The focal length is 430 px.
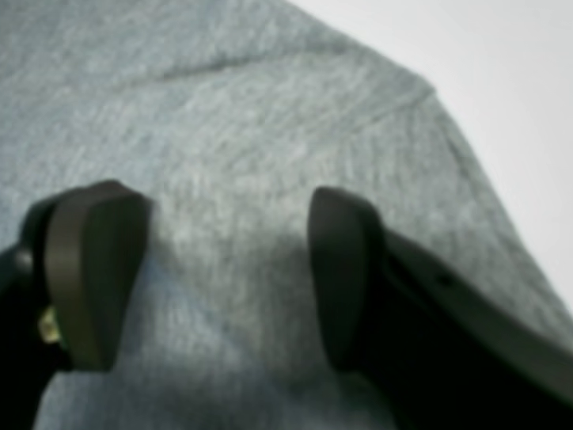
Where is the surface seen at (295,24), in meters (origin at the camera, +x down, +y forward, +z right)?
(-0.068, 0.163, 0.002)

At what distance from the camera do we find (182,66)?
165 mm

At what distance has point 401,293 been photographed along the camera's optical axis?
8.1 cm

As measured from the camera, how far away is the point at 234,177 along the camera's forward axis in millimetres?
148

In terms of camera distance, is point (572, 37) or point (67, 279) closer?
point (67, 279)

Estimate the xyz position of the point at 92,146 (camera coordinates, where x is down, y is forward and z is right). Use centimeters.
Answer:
(-2.6, 15.9, -7.5)

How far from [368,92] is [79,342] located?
0.395 ft

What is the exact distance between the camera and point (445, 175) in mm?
145

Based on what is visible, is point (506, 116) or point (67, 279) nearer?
point (67, 279)

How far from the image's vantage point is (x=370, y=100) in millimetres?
154

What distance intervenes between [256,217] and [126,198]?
5.3cm

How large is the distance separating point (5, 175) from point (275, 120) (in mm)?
109

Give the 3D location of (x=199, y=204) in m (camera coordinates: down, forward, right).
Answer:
(-0.003, 0.145, -0.030)

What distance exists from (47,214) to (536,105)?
0.465 feet

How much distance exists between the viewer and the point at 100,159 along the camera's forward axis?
0.16m

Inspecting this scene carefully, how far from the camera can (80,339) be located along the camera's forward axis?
0.08 m

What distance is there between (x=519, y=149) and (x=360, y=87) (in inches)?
2.03

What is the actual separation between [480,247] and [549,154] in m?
0.03

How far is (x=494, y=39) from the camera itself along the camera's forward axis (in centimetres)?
15.3

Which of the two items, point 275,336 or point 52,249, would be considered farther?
point 275,336

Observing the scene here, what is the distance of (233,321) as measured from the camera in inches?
5.24
